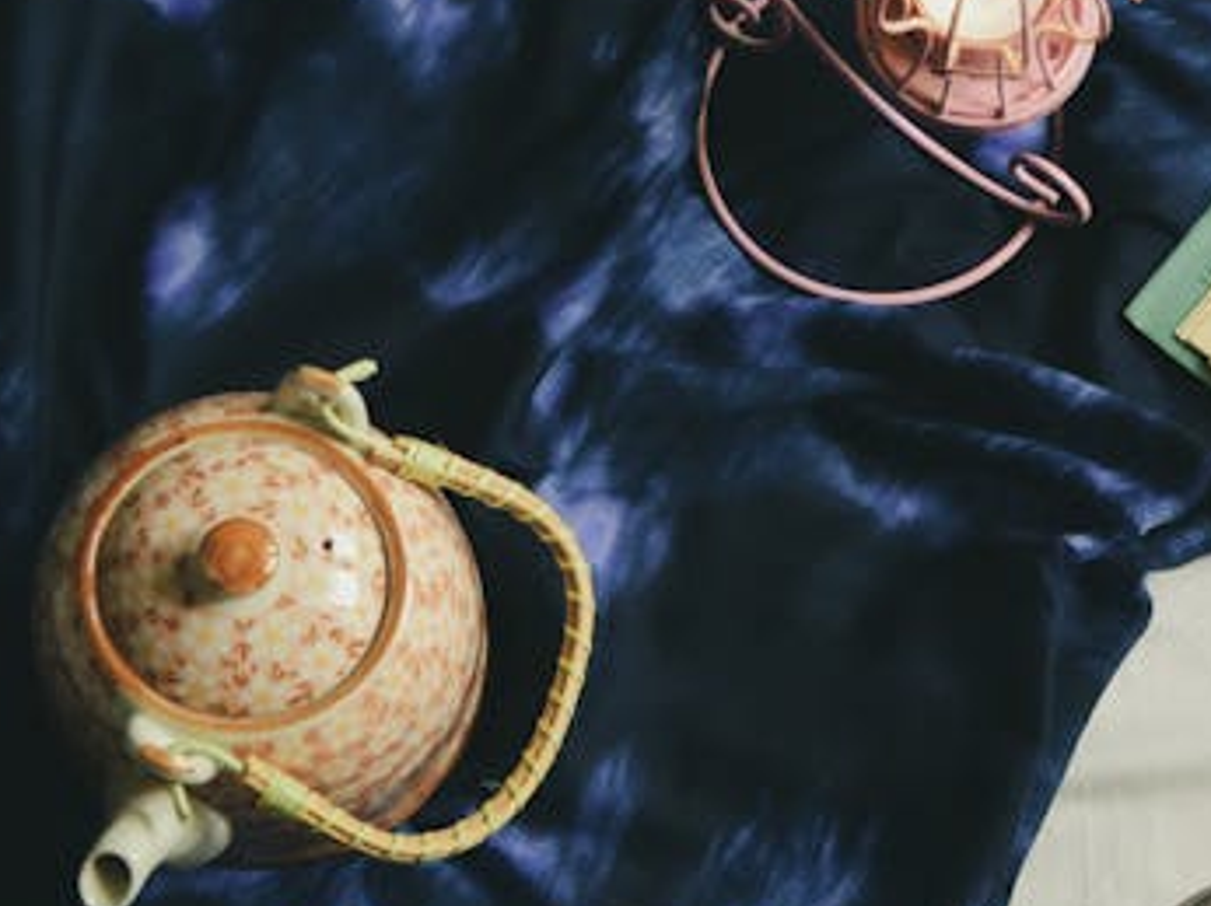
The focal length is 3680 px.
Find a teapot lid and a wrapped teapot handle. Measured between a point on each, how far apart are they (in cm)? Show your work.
Teapot lid: at (243, 568), depth ~ 71.8 cm
Wrapped teapot handle: at (551, 708), depth ~ 78.7 cm
Offset in the image plane ~ 6.2 cm
Depth offset = 78.7 - 71.8 = 6.9 cm
Total distance = sqrt(offset in the image plane**2 + depth offset**2) = sqrt(6.2**2 + 6.9**2) = 9.3 cm
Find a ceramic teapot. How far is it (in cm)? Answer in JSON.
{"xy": [281, 634], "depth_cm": 73.5}
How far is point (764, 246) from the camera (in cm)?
88.3
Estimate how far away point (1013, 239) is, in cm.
88.5
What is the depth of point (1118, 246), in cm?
88.2
